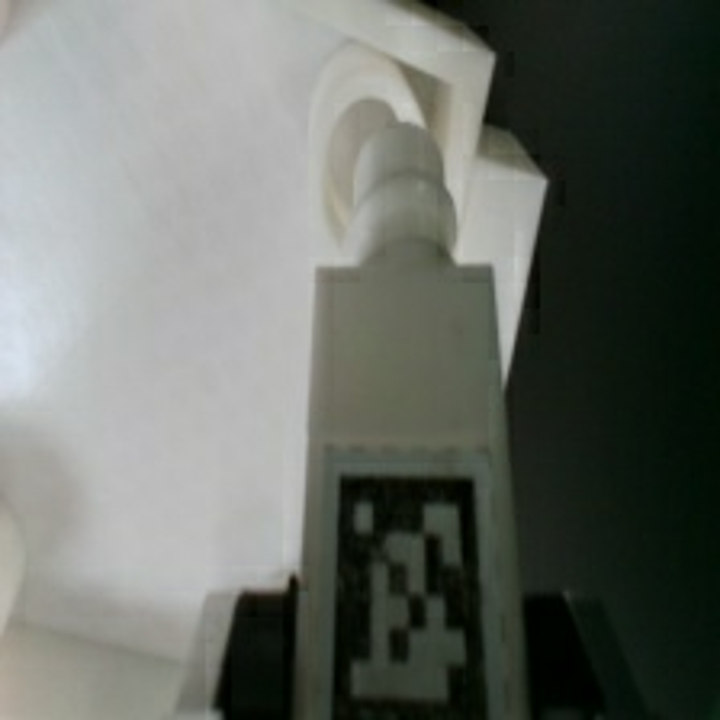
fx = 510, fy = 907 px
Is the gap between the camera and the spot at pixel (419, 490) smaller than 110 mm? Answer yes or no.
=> yes
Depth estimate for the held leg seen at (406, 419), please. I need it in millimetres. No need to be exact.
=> The held leg seen at (406, 419) sits 75 mm from the camera.
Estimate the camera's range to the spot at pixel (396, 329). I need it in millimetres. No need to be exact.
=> Seen from the camera, the spot at pixel (396, 329) lies at a depth of 79 mm.
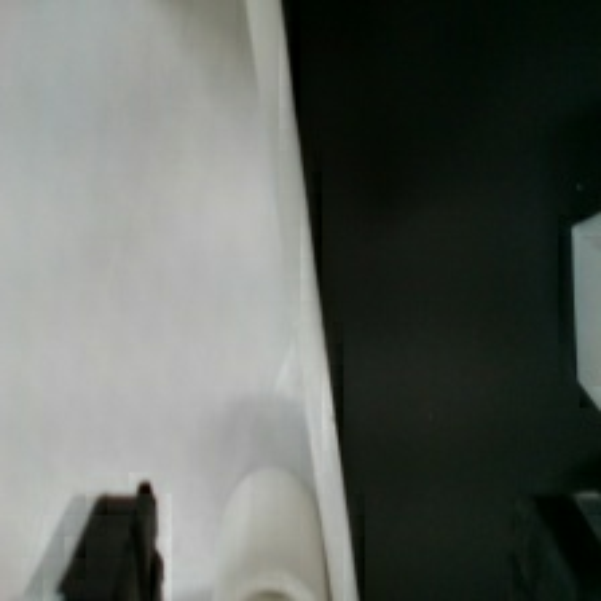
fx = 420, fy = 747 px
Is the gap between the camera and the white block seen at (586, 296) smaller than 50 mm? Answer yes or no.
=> no
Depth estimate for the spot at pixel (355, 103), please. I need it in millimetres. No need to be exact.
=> The spot at pixel (355, 103) sits 115 mm from the camera.
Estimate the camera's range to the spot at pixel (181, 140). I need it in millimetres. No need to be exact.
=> Seen from the camera, the spot at pixel (181, 140) lies at a depth of 112 mm.
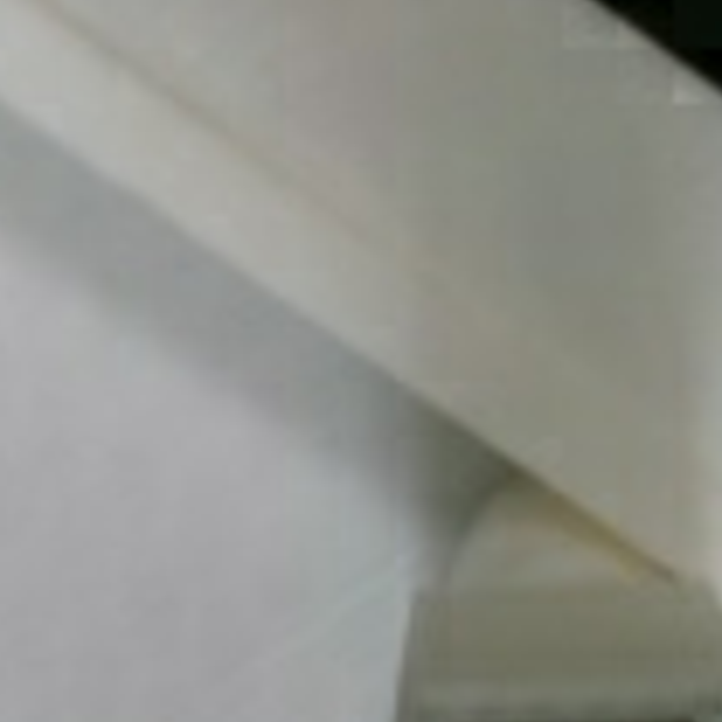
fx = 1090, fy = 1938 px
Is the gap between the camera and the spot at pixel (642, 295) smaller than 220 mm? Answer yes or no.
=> yes
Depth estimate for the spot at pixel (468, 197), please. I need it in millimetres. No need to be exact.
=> The spot at pixel (468, 197) sits 107 mm from the camera.
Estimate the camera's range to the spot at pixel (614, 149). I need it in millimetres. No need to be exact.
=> Seen from the camera, the spot at pixel (614, 149) lies at a depth of 104 mm.
